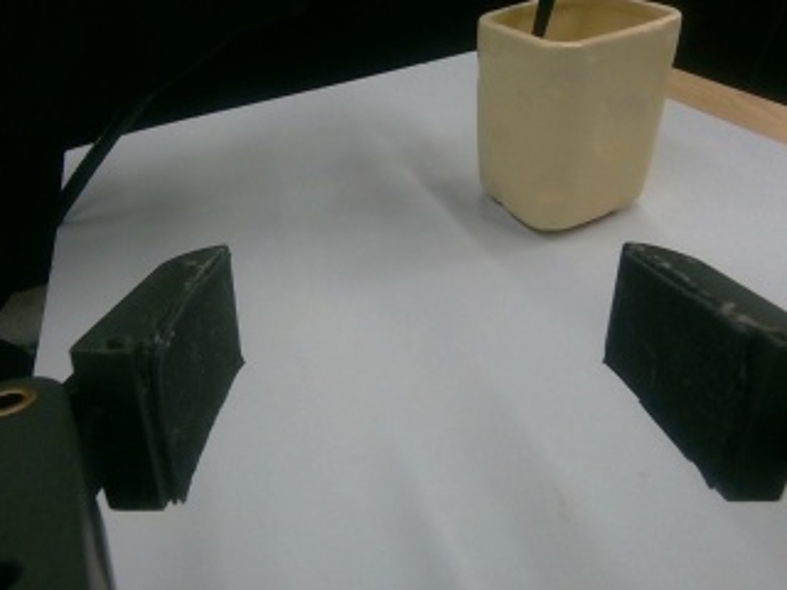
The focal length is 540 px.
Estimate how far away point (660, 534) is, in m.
0.18
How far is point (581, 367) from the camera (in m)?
0.24
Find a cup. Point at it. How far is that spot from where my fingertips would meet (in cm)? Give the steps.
Where the fingertips would meet: pixel (427, 326), depth ≈ 11.2 cm
Cup: pixel (571, 82), depth ≈ 25.6 cm
Forward = object depth − fingertip depth = 25.6 − 11.2 = 14.4 cm
Right of the fingertips ≈ 8.1 cm
Down from the fingertips ≈ -10.9 cm
Straight-line distance = √(forward² + right² + down²) = √(14.4² + 8.1² + (-10.9)²) = 19.8 cm
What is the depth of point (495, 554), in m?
0.18
